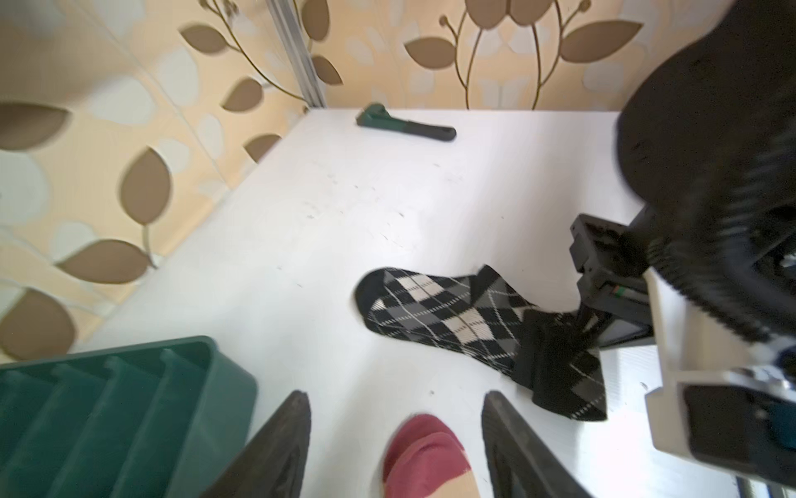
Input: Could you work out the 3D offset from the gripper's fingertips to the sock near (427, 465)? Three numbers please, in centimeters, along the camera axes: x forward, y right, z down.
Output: (12.3, 2.4, 10.8)
